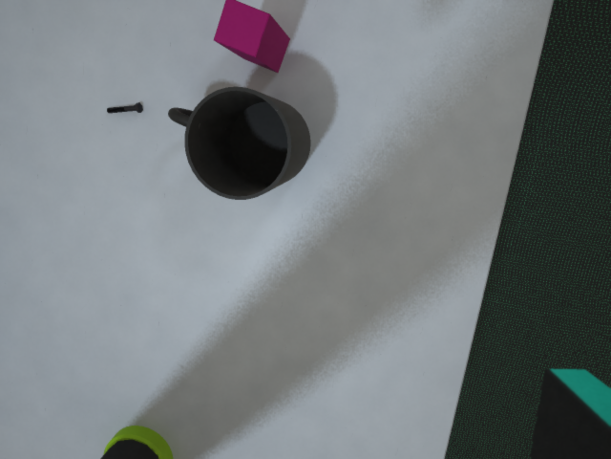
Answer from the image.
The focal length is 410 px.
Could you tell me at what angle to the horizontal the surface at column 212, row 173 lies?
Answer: 90°
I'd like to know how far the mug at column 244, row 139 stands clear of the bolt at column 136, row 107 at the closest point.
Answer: 3.0 inches
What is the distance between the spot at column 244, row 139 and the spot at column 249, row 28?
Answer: 5.0 inches
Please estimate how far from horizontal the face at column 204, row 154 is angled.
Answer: 90°
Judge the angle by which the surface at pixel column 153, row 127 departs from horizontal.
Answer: 0°
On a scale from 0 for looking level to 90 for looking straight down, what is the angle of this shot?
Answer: 75°
